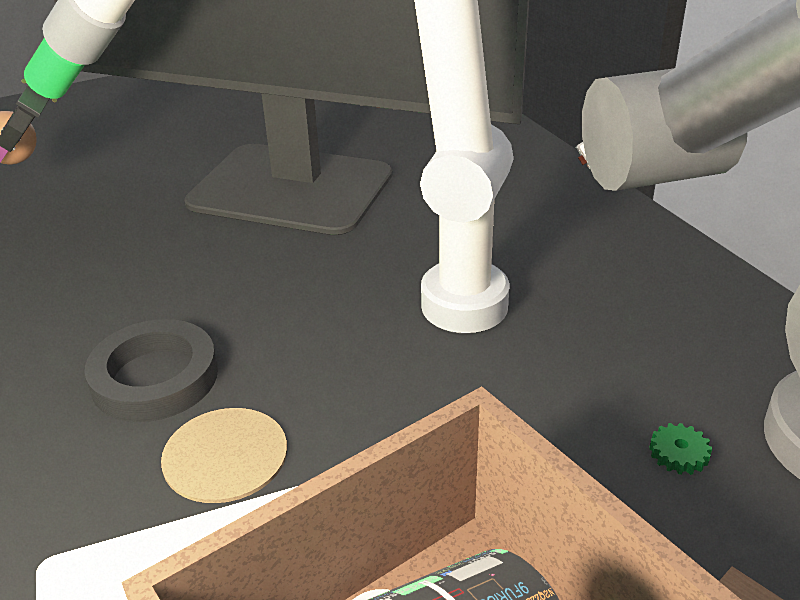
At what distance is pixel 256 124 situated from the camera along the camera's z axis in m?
1.225

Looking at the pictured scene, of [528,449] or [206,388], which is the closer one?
[528,449]

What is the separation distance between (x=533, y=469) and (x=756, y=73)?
333mm

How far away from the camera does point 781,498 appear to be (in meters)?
0.669

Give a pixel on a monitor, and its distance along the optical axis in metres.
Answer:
(296, 74), 0.972 metres

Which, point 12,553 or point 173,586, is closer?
point 173,586

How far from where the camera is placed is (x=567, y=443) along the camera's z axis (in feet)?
2.363

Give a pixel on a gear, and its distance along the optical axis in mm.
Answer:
[680,448], 698 mm

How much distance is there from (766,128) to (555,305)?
268.9cm

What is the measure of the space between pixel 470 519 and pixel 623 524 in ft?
0.563

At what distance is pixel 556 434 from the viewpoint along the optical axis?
2.391ft

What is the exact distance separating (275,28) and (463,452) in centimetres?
55.9

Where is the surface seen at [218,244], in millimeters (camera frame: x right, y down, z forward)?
(-204, -62, 977)

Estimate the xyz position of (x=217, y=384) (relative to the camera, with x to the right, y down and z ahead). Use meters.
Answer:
(-0.165, 0.077, 0.789)

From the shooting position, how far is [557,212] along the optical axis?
1.014m

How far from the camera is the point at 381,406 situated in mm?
761

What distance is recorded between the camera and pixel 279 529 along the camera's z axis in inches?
20.51

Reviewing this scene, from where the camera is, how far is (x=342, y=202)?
102.5cm

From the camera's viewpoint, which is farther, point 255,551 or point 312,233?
point 312,233
